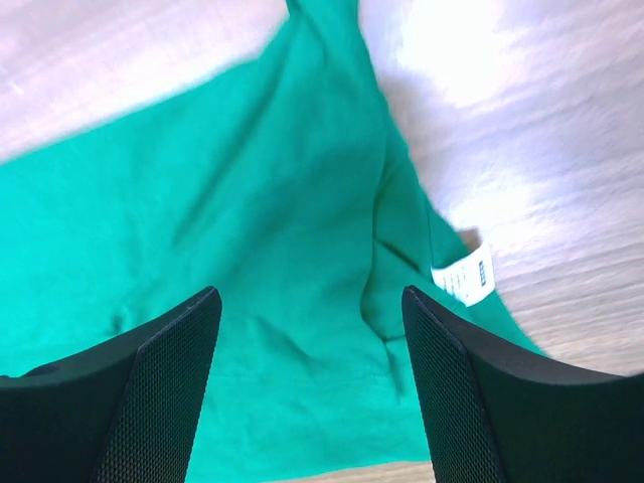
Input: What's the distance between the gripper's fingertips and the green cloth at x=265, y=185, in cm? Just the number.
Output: 6.3
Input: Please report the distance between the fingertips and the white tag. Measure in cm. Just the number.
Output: 8.3
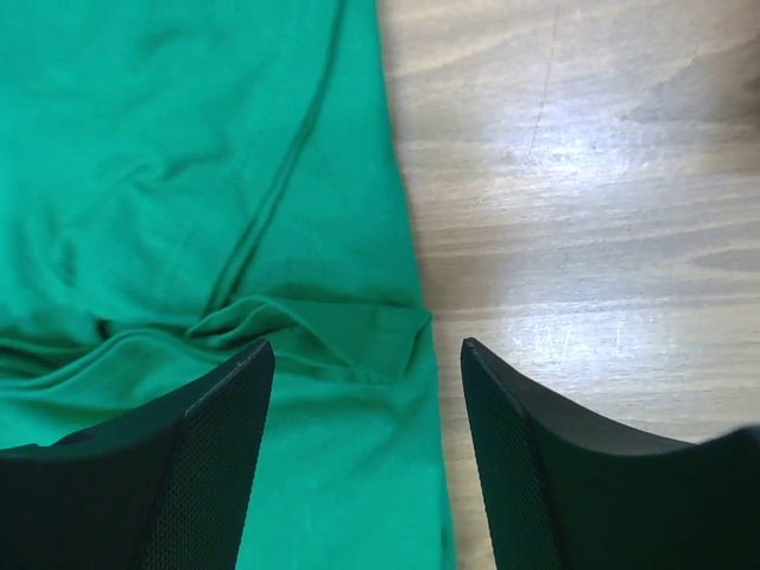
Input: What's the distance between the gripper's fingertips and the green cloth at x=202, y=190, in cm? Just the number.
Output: 11.1
